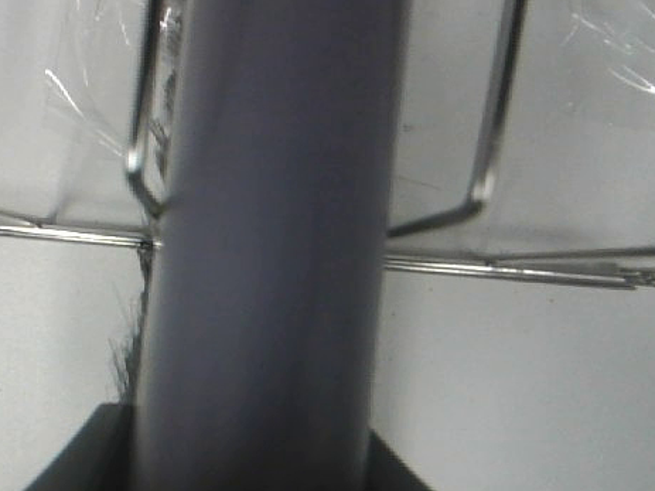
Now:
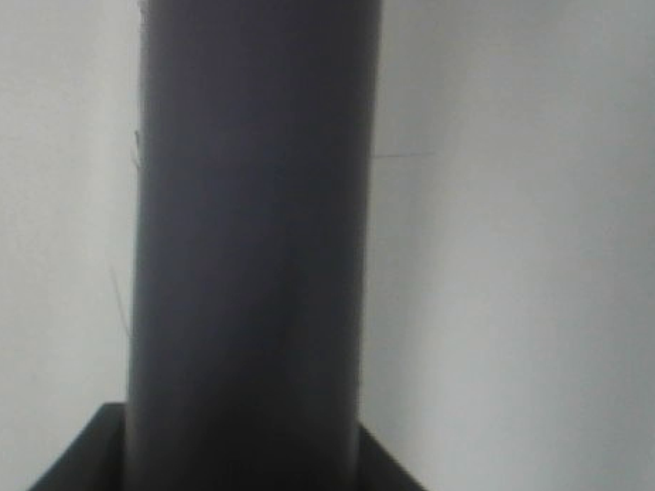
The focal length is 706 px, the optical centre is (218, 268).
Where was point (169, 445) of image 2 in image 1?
moved
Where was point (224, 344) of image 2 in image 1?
moved
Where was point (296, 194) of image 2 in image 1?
moved
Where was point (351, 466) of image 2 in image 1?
on the gripper
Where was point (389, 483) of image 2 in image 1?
on the gripper
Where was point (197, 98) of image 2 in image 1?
moved
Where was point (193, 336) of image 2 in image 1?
moved
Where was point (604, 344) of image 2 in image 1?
out of view
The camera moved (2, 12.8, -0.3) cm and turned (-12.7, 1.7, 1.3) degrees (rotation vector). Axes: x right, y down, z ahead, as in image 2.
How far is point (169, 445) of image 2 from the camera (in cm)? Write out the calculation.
Match in image 1: it moved, so can't triangulate
Depth by eye ≈ 8.6 cm
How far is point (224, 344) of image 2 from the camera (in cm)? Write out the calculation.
Match in image 1: it moved, so can't triangulate
Depth by eye ≈ 8.2 cm
